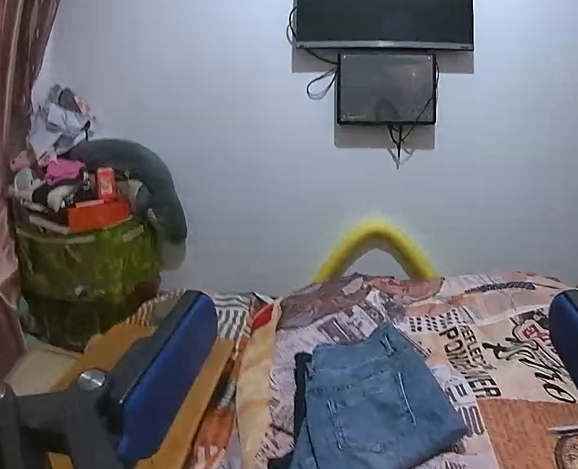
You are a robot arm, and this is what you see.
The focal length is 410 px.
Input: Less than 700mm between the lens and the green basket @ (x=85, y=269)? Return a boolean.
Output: False
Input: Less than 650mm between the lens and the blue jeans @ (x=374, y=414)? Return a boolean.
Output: True
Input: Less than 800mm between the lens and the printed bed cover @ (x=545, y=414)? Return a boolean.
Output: True
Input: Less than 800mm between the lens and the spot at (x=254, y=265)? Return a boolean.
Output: False
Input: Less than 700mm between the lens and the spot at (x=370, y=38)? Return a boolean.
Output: False
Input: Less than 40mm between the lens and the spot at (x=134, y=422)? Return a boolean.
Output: False
